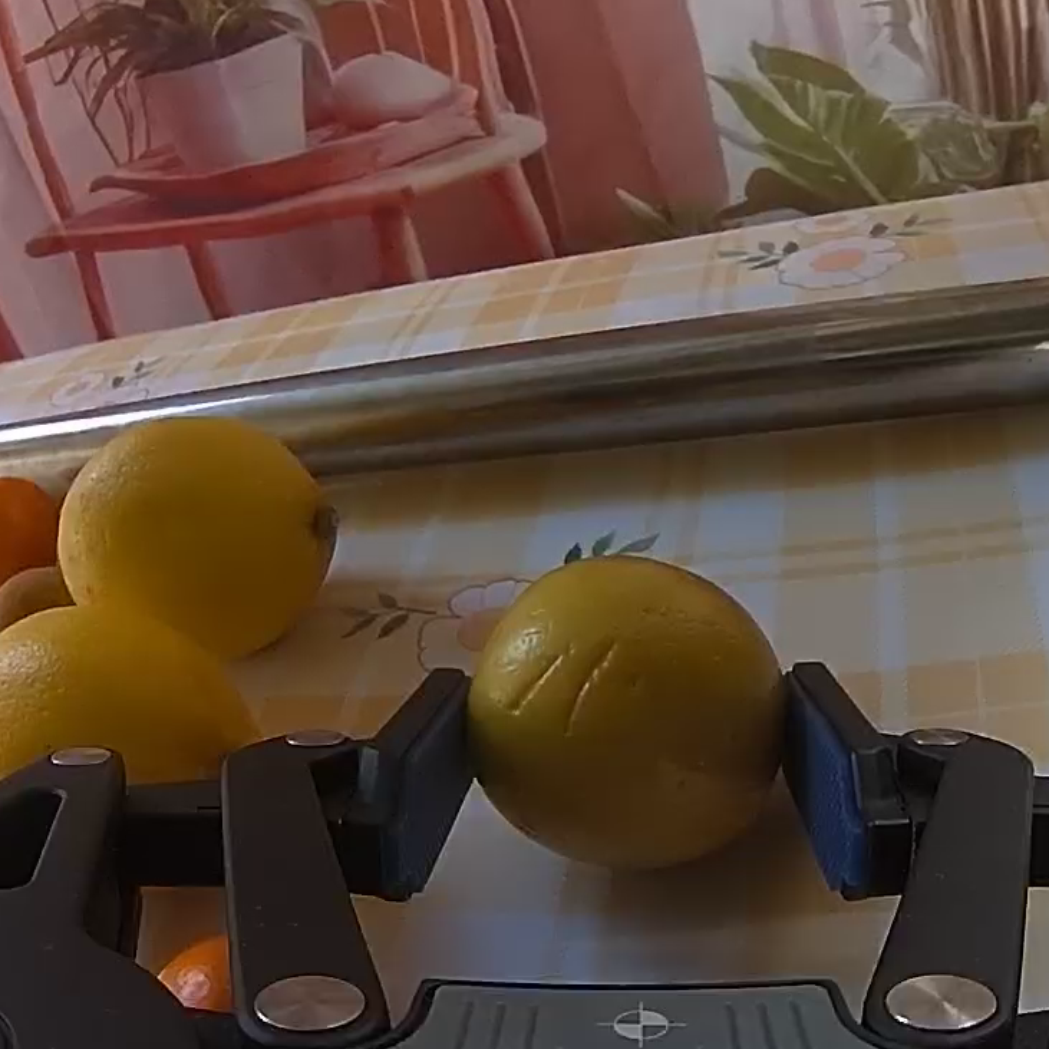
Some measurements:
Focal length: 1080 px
Query: How wide is the lemon seen at 624,693, so I know how far to open the claw? In meters, please.
Result: 0.040 m
Query: I'm wondering how far the lemon seen at 624,693 is from the yellow-green fruit seen at 122,680. In meters, please.
Result: 0.089 m
